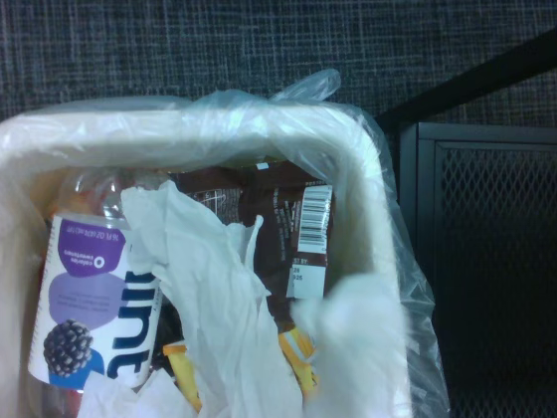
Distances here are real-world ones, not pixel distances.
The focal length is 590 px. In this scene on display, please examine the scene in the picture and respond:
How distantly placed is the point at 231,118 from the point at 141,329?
0.136 m

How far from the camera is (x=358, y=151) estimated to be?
13.80 inches

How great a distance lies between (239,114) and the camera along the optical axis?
34.3 cm

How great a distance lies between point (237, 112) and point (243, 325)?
12.3 centimetres

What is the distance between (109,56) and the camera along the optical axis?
1.801ft

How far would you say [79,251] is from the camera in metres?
0.348

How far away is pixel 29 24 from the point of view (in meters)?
0.536

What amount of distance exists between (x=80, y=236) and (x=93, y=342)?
0.201 feet

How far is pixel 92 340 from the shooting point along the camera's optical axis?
345mm

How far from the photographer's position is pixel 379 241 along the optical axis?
1.133 ft

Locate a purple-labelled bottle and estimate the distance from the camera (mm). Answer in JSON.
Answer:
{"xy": [91, 304], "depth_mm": 346}

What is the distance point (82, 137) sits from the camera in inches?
13.00

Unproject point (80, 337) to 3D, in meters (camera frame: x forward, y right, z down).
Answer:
(0.345, -0.112, 0.073)

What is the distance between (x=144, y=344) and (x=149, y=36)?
310mm

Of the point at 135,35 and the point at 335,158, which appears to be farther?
the point at 135,35

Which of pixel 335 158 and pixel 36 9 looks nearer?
pixel 335 158

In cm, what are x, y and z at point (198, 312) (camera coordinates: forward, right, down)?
(35.1, -4.7, 6.0)

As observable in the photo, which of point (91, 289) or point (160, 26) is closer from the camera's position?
point (91, 289)
